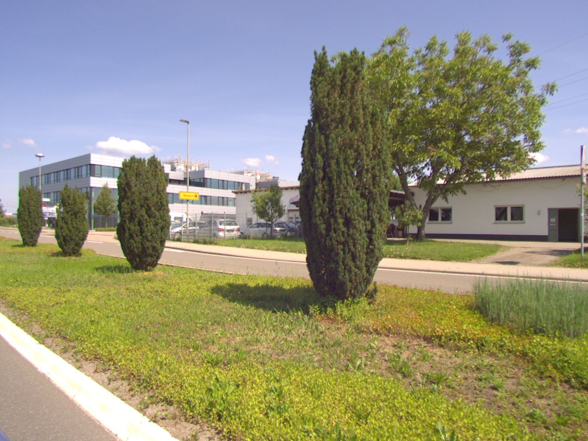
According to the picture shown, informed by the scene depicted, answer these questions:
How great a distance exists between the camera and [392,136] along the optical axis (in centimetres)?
615

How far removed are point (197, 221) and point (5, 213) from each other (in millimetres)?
62256

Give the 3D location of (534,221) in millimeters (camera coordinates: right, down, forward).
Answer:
(16112, 63, 26761)

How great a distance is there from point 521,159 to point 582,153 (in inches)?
283

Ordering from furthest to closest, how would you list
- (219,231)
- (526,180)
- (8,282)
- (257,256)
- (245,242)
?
(526,180) > (219,231) > (245,242) > (257,256) > (8,282)

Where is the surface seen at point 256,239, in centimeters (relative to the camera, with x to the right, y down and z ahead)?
(-254, 127, 2613)

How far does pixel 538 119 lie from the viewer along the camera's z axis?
21.0 m

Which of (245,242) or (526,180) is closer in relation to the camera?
(245,242)

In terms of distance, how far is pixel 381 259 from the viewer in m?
5.86

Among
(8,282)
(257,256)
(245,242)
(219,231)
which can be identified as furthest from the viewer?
(219,231)

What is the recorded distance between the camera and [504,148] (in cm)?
2053

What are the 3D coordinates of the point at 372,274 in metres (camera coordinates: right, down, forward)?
(1.16, 0.77, 5.85)

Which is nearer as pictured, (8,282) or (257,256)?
(8,282)

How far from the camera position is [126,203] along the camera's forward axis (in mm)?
10382

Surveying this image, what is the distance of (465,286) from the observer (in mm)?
9306

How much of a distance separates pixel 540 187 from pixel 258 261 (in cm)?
2112

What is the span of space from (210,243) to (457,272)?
645 inches

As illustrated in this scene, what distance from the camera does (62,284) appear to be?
912 centimetres

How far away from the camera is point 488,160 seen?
68.8ft

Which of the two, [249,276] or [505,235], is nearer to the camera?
[249,276]

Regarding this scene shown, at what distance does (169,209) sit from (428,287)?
7150 millimetres

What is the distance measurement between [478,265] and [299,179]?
883 centimetres

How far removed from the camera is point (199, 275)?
10.8 meters
